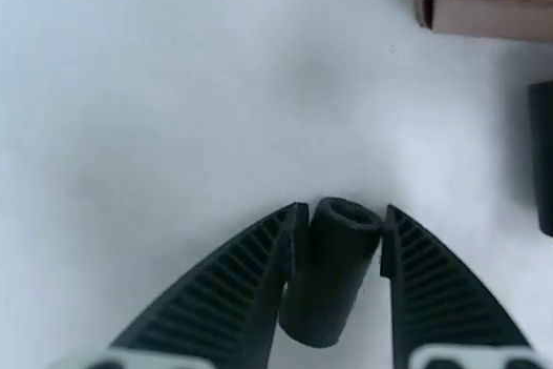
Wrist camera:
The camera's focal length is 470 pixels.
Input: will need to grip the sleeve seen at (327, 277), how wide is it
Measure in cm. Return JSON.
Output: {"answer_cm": 1.7}
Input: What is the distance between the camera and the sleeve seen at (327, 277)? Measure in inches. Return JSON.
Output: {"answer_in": 5.0}
